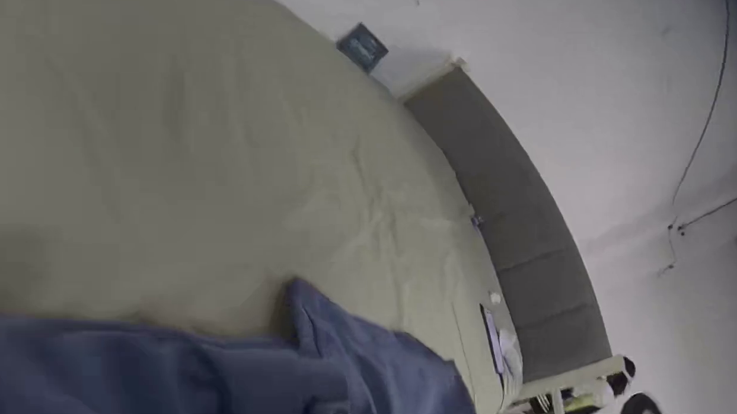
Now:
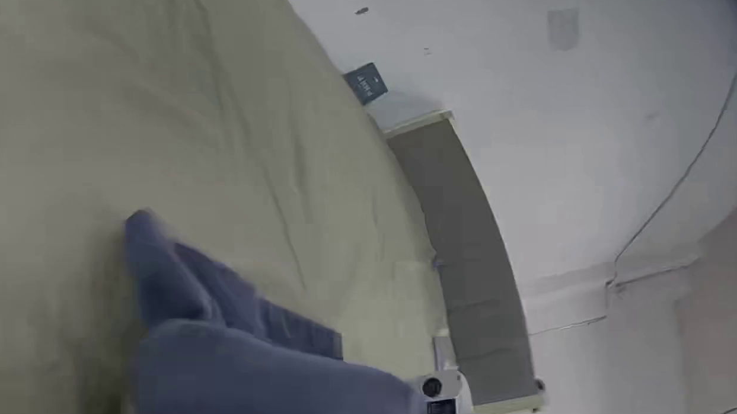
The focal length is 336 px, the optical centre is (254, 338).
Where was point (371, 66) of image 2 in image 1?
[361, 27]
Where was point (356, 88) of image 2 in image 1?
[354, 55]
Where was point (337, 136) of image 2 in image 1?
[287, 78]
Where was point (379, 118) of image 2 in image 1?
[387, 81]
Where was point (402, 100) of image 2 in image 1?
[407, 57]
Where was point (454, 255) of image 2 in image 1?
[495, 211]
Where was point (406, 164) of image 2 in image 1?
[426, 123]
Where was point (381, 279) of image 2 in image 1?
[362, 225]
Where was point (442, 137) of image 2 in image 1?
[459, 88]
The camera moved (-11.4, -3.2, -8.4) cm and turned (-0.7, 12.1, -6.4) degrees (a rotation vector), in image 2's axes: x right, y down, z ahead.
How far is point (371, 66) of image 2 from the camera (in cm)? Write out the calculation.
In image 1: (361, 27)
Lens distortion: too large to triangulate
Estimated depth ~ 92.1 cm
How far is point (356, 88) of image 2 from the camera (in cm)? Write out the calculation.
In image 1: (354, 55)
Lens distortion: too large to triangulate
Estimated depth ~ 102.8 cm
